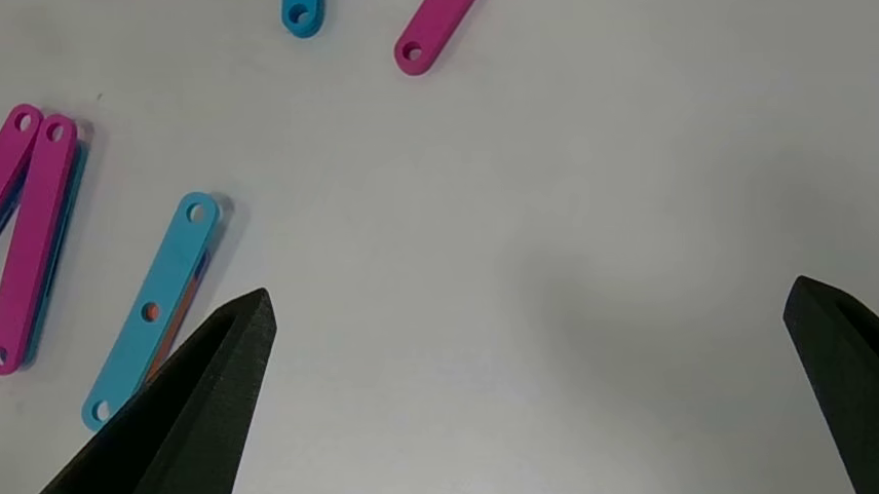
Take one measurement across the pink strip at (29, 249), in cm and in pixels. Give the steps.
Real span: about 12.9 cm
Opposite edges: (0, 374), (61, 116)
Apparent span = sqrt((61 - 0)^2 + (374 - 116)^2) = 265 px
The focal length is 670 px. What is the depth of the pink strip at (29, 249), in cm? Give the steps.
Distance from the camera = focal length * real span / apparent span = 670 * 12.9 / 265 = 32.6 cm
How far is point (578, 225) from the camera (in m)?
0.284
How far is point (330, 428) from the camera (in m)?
0.293
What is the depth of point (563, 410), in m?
0.276
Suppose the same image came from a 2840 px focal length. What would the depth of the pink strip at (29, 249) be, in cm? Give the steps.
Distance from the camera = focal length * real span / apparent span = 2840 * 12.9 / 265 = 138.2 cm
